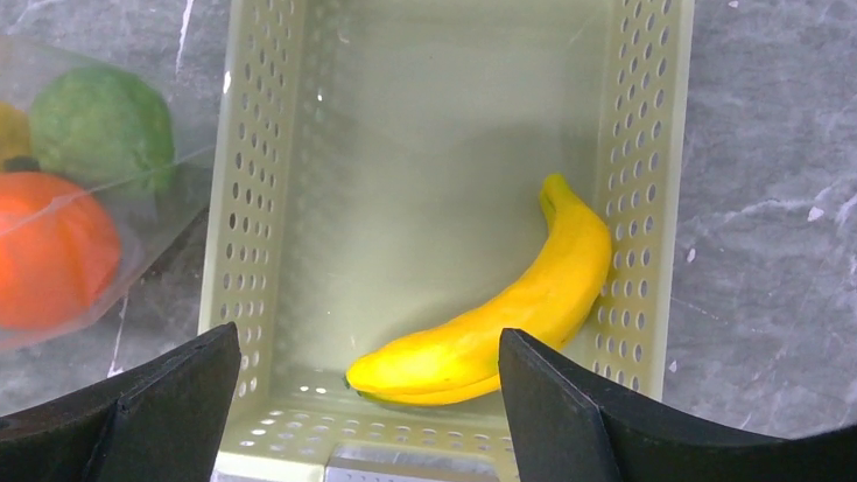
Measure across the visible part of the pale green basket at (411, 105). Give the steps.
Real size ≈ 20.8 cm
Edges: (210, 222), (671, 261)
Size in pixels = sqrt((671 - 210)^2 + (261 - 222)^2) = 463 px
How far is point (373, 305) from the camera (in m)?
0.311
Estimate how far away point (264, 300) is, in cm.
29.5
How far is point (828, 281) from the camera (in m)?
0.293
